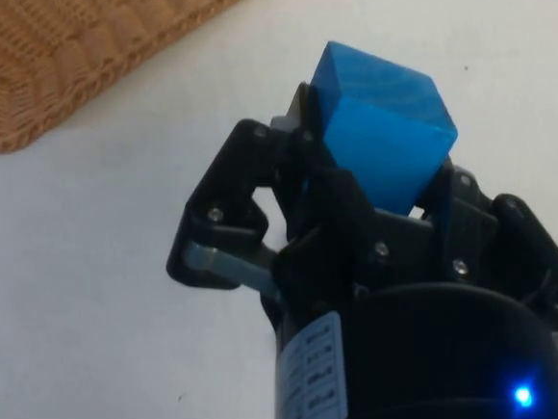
The camera is separated from pixel (557, 7) by 50.4cm.
Relative to the camera, pixel (45, 159) sits at a depth of 51.9cm.
The depth at pixel (116, 335) is 63.6cm.
The depth at pixel (502, 57) is 52.2cm.
The actual distance between pixel (557, 7) and pixel (116, 335) is close to 53.4cm.
Of pixel (51, 325) and pixel (530, 14), the lower depth value goes to pixel (530, 14).
